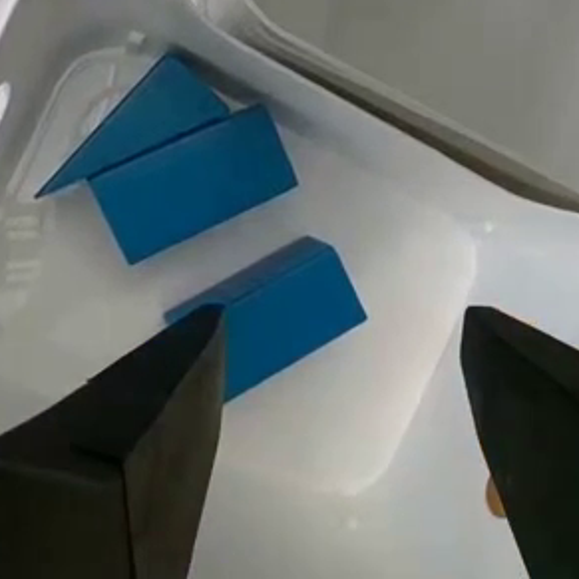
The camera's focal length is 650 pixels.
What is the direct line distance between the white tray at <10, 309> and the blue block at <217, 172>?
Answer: About 3.5 inches.
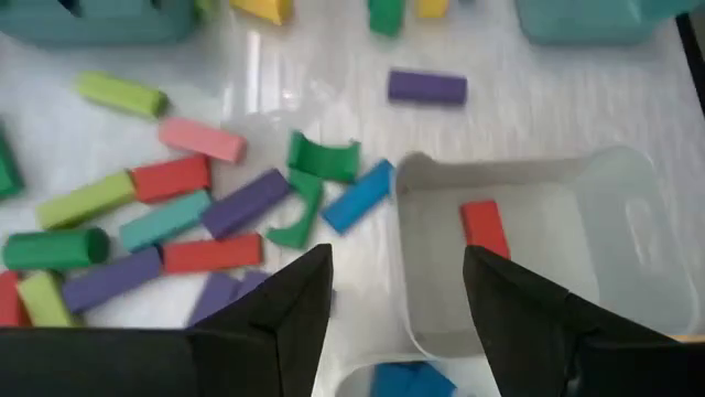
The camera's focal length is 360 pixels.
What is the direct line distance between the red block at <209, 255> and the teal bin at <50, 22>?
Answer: About 9.9 inches.
